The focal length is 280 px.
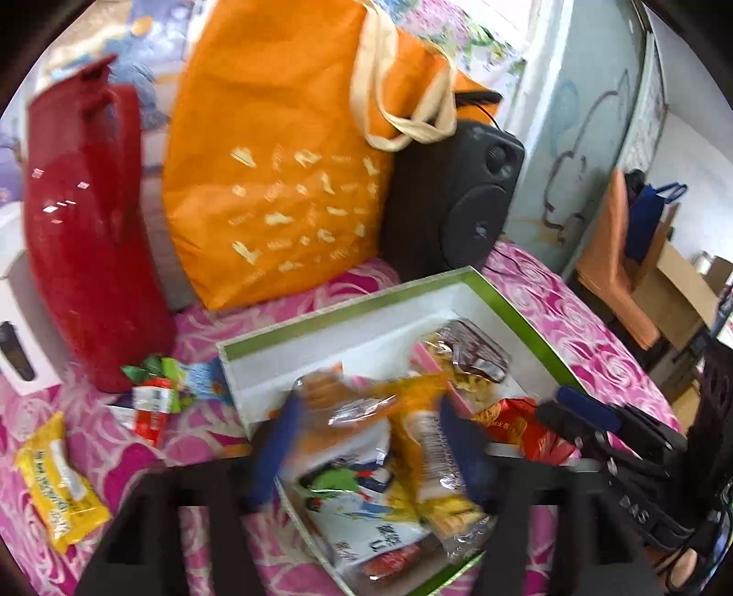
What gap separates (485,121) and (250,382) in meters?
0.395

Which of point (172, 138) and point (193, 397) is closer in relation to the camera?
point (172, 138)

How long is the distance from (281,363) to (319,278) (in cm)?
12.8

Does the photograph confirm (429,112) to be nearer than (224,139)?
No

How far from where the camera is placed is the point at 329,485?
0.143 metres

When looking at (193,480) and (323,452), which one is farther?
(323,452)

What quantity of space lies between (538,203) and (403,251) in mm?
522

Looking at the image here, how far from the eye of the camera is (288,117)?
183 mm

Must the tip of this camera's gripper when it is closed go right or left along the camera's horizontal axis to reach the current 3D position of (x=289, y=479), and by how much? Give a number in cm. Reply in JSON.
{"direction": "left", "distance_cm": 4.8}

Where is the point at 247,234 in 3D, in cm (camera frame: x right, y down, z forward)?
(-10.6, -7.6, 22.3)

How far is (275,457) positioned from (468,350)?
220mm

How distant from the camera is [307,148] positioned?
21.8 centimetres

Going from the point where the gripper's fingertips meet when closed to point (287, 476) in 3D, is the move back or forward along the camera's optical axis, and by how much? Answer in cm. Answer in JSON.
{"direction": "forward", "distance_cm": 2.2}

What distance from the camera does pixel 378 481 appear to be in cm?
14.6

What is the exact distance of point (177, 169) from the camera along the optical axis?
0.145 meters

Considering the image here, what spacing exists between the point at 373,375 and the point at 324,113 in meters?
0.253

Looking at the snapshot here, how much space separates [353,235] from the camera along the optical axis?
0.330 meters

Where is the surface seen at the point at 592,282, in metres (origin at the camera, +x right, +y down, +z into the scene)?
(0.834, -0.148, 0.799)

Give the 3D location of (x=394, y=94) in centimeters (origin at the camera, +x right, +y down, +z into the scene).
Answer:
(2.9, -24.6, 23.1)

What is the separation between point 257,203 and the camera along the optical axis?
0.217 m

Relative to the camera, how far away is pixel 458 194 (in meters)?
0.256

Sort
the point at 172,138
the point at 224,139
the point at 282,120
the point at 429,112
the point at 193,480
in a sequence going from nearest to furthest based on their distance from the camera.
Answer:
the point at 193,480, the point at 172,138, the point at 224,139, the point at 282,120, the point at 429,112

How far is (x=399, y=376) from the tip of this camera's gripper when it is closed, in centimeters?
14.9

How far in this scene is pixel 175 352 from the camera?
0.803 ft

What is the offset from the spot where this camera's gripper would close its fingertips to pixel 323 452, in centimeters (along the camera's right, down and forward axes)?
(-2.8, 4.6, 3.0)

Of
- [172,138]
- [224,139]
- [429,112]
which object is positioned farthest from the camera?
[429,112]

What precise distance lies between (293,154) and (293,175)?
0.81 inches
